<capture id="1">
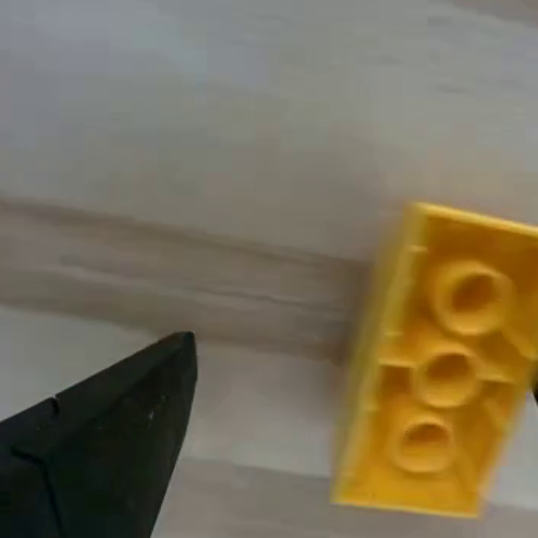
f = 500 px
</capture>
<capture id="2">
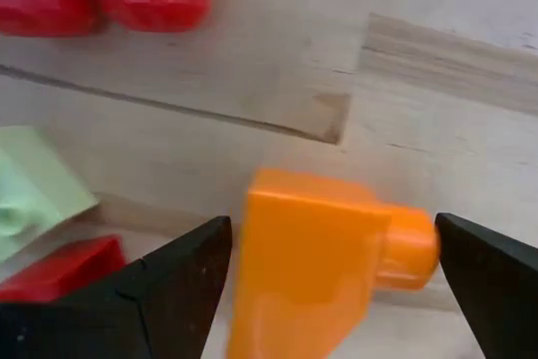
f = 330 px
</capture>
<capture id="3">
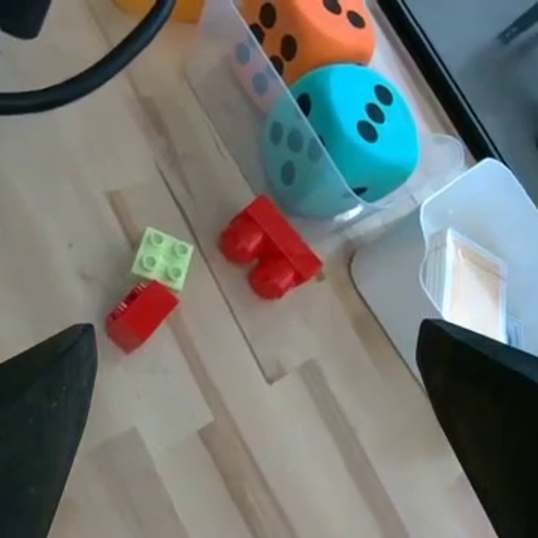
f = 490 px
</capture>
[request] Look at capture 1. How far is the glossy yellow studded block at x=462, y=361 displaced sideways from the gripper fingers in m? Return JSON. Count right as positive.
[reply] {"right_m": 0.015}
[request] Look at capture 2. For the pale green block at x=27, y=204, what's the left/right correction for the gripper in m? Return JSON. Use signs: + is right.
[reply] {"right_m": -0.087}
